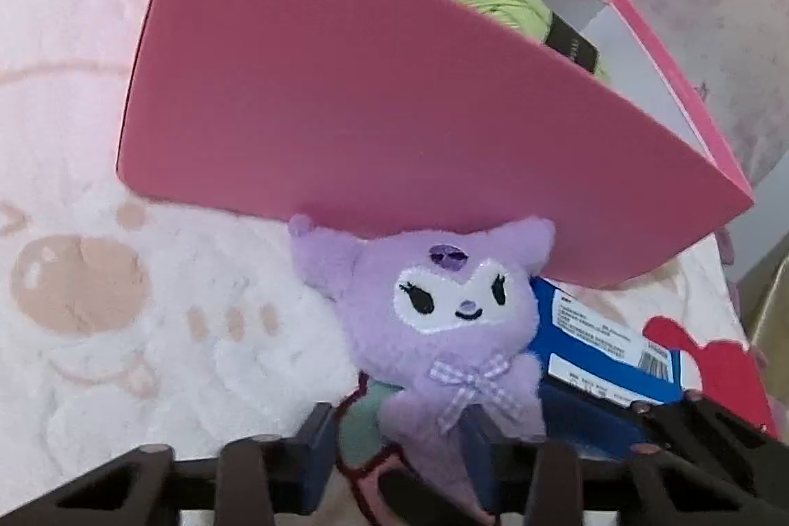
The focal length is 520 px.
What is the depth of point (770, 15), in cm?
32.7
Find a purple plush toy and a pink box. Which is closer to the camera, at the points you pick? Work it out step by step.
Purple plush toy: pixel (437, 314), depth ≈ 17.2 cm
Pink box: pixel (311, 71), depth ≈ 13.3 cm
Depths: 13.3 < 17.2
Answer: pink box
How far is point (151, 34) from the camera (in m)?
0.112
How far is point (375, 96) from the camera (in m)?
0.144
